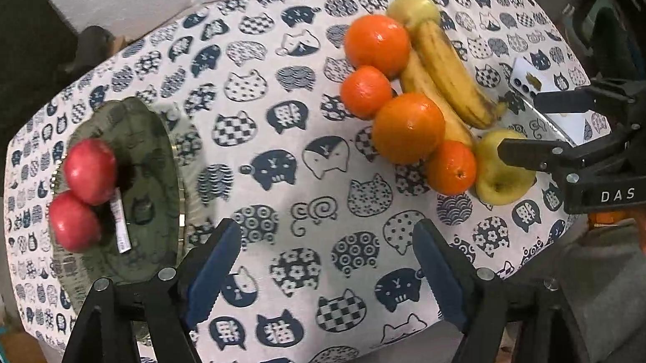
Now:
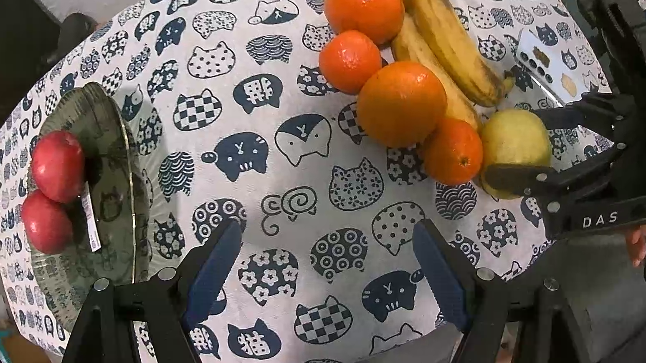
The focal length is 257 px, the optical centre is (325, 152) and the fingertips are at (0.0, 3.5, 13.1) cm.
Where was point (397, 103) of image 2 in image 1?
[404, 127]
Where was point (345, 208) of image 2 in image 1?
[361, 215]
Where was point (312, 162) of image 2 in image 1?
[333, 176]
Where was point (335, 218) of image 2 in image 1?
[353, 223]
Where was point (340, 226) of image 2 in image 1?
[356, 229]
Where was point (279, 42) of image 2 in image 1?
[304, 73]
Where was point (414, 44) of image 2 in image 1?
[418, 76]
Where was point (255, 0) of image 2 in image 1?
[282, 33]
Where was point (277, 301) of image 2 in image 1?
[302, 293]
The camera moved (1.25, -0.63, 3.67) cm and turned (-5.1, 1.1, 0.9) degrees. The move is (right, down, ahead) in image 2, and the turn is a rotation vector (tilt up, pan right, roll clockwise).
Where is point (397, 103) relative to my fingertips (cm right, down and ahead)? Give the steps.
Match in image 1: (404, 127)
Lens distortion: small
Without the rotation = (404, 127) rotated by (5.1, -1.1, -0.9) degrees = (399, 103)
Shift in x = 399 - 397 = 2 px, too small to triangulate
Depth by eye ≈ 14.9 cm
Right of the camera ≈ 4.4 cm
Down from the camera ≈ -2.9 cm
Offset = (right, down, depth) - fingertips = (4.4, -2.9, 14.9) - (0.0, 3.5, 13.1) = (4.4, -6.4, 1.8) cm
Between the fingers? no
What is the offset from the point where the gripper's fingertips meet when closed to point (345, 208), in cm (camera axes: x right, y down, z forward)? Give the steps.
Match in image 1: (361, 215)
Lens distortion: small
Without the rotation = (361, 215) rotated by (5.1, -1.1, -0.9) degrees = (356, 191)
Shift in y = 191 - 208 = -17 px
Pixels from centre = 191 - 152 = 39 px
Depth = (focal length * move down - pixels from centre * move ahead) / shift = (257 * (-0.63) - 39 * 3.67) / (-17) = (-161.91 - 143.13) / (-17) = -305.04 / (-17) = 17.9 cm
Right of the camera = (x - centre x) * depth / focal length = (345 - 325) * 17.9 / 257 = 1.4 cm
Down from the camera = (y - centre y) * depth / focal length = (208 - 152) * 17.9 / 257 = 3.9 cm
Offset = (right, down, depth) - fingertips = (1.4, 3.9, 17.9) - (0.0, 3.5, 13.1) = (1.4, 0.4, 4.8) cm
Between the fingers? no
